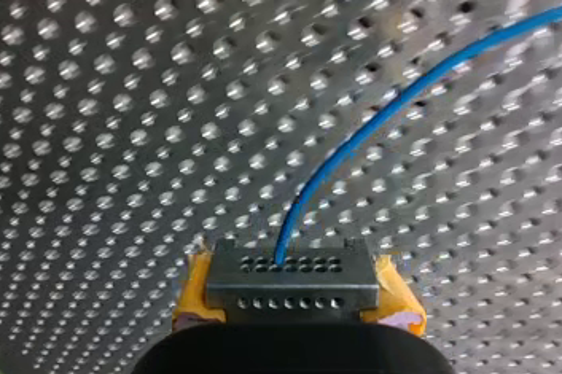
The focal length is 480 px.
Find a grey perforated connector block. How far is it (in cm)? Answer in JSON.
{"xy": [320, 288], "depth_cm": 11.1}
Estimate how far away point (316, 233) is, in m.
0.270
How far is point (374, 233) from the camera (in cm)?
26.3
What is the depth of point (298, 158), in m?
0.241
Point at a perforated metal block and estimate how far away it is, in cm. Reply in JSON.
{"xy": [147, 115], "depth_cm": 24.0}
